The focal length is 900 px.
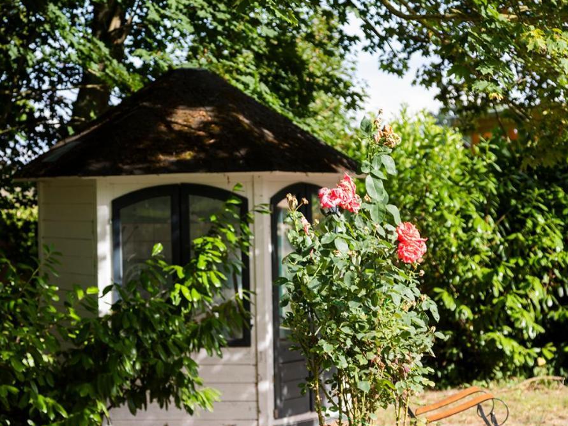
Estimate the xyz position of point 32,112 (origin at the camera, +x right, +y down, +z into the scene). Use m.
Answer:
(-3.82, -1.52, 13.75)

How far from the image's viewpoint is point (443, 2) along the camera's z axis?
10.1 meters

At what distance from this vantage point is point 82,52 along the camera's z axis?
39.8ft

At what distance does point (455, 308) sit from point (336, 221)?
6646 mm

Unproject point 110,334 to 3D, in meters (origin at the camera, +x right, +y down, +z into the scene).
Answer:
(-1.50, 1.06, 7.82)

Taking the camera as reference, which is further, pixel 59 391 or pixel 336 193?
pixel 59 391

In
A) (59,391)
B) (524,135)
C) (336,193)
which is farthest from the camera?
(524,135)

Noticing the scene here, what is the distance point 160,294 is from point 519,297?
216 inches

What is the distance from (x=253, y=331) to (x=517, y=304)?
4.22m

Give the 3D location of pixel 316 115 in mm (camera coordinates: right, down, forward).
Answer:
(565, -1694, 15704)

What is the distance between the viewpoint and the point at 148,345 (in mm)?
7905

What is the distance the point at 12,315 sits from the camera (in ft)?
26.6

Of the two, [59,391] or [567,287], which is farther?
[567,287]

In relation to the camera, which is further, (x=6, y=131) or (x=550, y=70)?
(x=6, y=131)

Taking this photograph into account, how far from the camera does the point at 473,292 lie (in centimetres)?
1186

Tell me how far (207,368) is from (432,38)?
4.01m

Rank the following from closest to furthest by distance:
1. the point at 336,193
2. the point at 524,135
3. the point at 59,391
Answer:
the point at 336,193
the point at 59,391
the point at 524,135

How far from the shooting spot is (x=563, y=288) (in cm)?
1207

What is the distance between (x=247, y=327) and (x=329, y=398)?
3878 millimetres

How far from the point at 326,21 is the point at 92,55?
3.43 meters

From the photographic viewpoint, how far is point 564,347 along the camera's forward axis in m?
12.2

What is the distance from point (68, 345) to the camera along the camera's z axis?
950 cm

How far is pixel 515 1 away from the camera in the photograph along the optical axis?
849 cm
